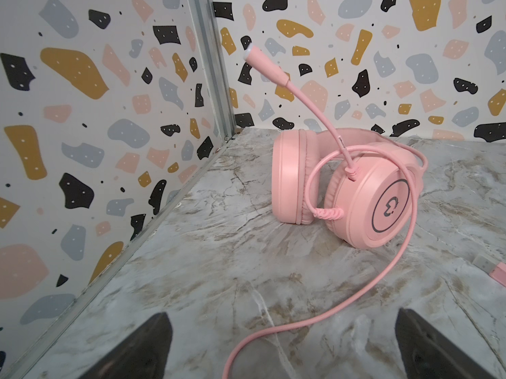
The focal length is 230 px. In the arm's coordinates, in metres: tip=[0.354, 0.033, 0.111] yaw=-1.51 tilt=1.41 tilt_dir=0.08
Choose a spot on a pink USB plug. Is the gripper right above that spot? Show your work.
Pink USB plug: pixel (505, 279)
Going straight down, the gripper lands: below the picture
Offset right in the picture ≈ 0.193 m
Offset up in the picture ≈ 0.076 m
Picture right, in the arm's axes = (cos(yaw), sin(yaw)) = (cos(-1.51), sin(-1.51)) = (0.061, -0.998)
Picture up, in the arm's axes = (-sin(yaw), cos(yaw)) = (0.998, 0.061)
Move = offset right × picture right + offset up × picture up = 0.193 × (0.061, -0.998) + 0.076 × (0.998, 0.061) = (0.088, -0.188) m
Goal = tip + move = (0.354, 0.033) + (0.088, -0.188) = (0.442, -0.155) m
Length of the move = √(0.088² + (-0.188)²) = 0.208 m
Lined up (within 0.02 m)? 0.208 ≥ 0.02, so no
